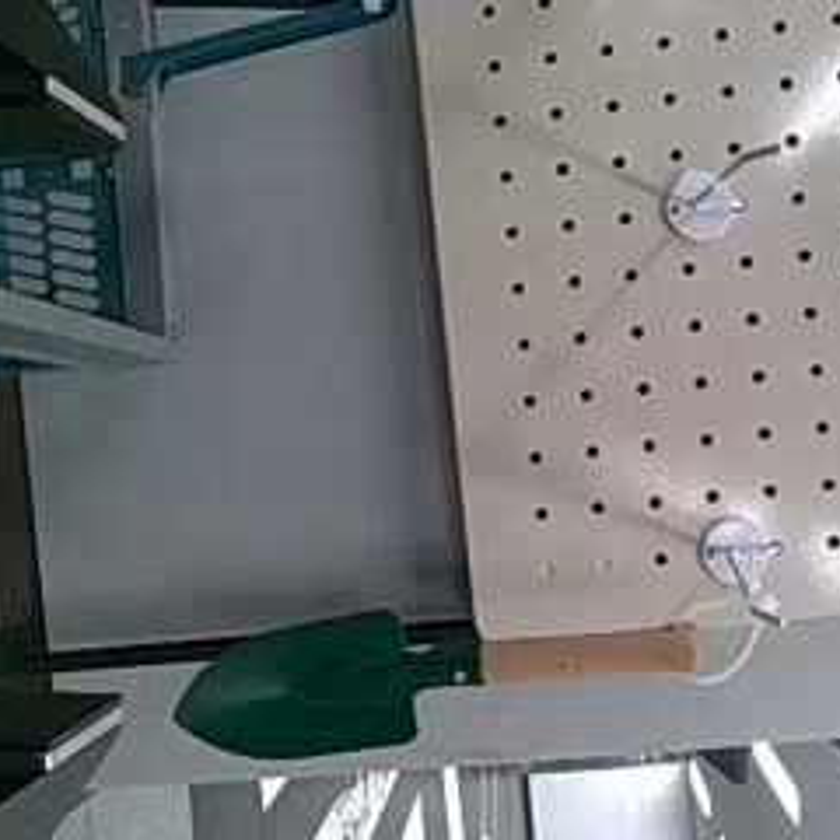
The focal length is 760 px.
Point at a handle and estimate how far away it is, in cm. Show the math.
Position in the image: (642, 652)
Edges: (483, 662), (693, 648)
Size in pixels = √((693 − 483)² + (662 − 648)²) = 210 px
Physical size ≈ 8.2 cm
Distance from the camera = focal length × physical size / size in pixels = 760 × 8.2 / 210 = 29.7 cm
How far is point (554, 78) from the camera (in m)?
0.387
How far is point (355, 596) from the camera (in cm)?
42.8
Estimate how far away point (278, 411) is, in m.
0.429
